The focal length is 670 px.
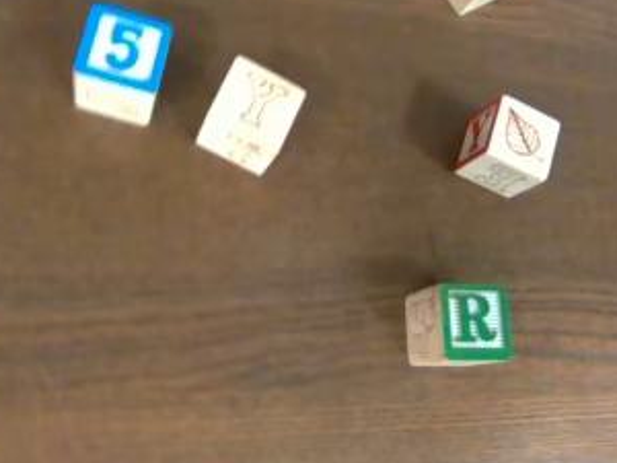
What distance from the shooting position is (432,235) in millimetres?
297

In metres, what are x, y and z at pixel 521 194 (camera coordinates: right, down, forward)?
(0.101, -0.017, 0.317)

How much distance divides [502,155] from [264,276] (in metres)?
0.11

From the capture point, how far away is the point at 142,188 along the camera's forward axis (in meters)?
0.26

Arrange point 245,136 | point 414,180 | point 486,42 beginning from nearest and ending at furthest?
point 245,136 → point 414,180 → point 486,42

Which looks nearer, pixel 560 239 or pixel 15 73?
pixel 15 73

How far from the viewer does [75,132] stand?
0.855 ft

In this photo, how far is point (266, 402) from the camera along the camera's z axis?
0.26 metres

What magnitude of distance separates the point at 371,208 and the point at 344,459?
10.5 centimetres

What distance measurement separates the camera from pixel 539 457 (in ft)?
0.94

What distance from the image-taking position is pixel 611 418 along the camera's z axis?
302mm

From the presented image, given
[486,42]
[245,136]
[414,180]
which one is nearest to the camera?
[245,136]

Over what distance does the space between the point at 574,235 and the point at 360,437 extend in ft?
0.47

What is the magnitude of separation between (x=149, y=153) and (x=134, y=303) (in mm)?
61

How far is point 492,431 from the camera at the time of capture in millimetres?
283

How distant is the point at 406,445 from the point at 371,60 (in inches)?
6.72

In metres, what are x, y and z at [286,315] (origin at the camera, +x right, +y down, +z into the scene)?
(-0.009, 0.034, 0.268)

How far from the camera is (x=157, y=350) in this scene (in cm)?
25.0

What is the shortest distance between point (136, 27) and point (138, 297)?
0.328 ft

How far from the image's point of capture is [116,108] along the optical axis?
0.26 meters

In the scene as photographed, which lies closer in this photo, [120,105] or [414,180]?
[120,105]

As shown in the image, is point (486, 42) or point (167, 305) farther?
point (486, 42)

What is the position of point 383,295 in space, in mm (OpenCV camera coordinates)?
(32, 27, 283)
